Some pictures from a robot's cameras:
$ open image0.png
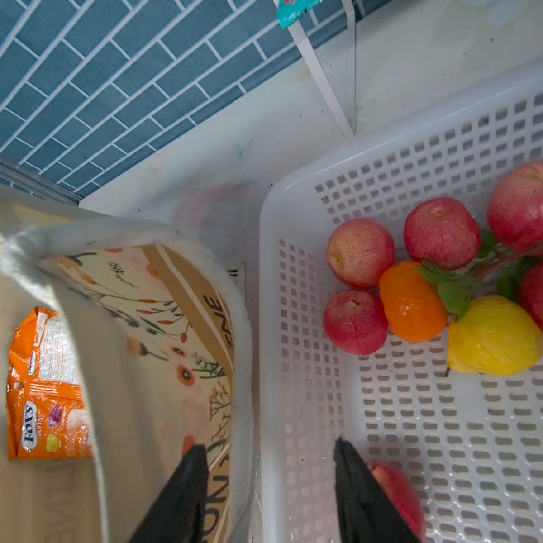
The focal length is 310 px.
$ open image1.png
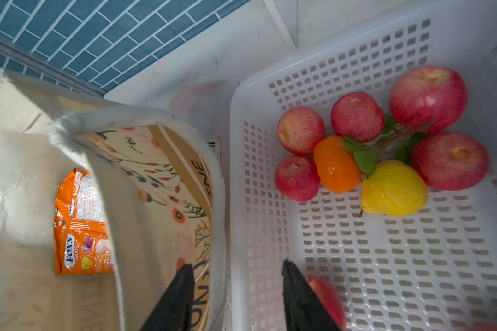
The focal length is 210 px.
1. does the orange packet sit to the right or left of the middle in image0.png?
left
